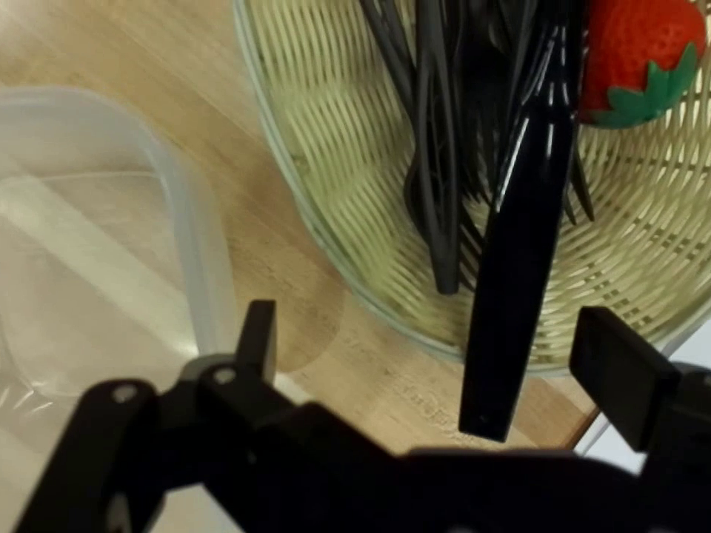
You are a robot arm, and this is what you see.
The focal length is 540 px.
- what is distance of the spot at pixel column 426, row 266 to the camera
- 20.8 centimetres.
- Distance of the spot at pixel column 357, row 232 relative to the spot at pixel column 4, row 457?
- 24.3 centimetres.
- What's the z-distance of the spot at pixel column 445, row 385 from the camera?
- 25.4 centimetres.
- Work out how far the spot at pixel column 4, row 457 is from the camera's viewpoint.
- 28.9 centimetres.
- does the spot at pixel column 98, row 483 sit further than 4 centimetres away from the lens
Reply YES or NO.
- YES.
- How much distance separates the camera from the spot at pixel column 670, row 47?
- 16.2 centimetres.
